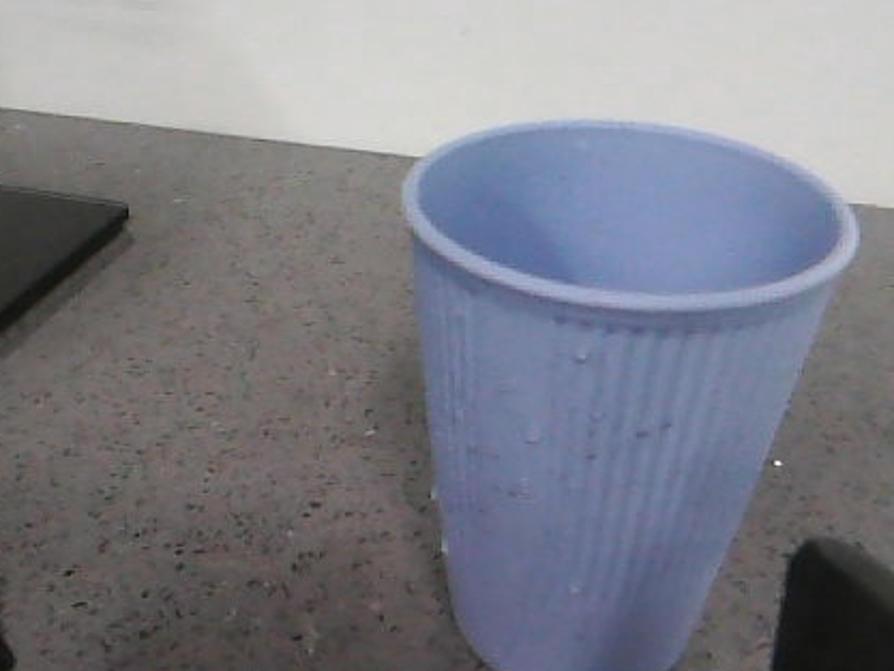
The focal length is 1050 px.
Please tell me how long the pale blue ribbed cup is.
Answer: 0.118 m
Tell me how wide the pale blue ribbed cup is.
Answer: 0.069 m
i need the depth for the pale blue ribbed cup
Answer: 0.238 m
